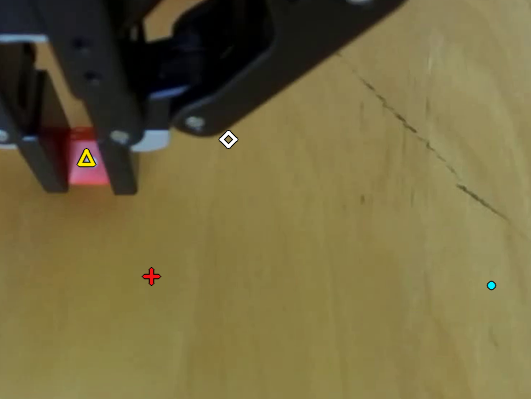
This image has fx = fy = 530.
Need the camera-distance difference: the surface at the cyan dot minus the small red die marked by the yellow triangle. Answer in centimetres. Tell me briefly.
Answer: by 4 cm
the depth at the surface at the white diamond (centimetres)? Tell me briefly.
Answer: Approximately 19 cm.
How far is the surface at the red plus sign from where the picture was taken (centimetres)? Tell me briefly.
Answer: 17 cm from the camera.
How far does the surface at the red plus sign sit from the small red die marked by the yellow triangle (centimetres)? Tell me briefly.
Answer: 4 cm or so.
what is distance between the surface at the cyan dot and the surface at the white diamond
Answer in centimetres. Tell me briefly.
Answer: approx 11 cm
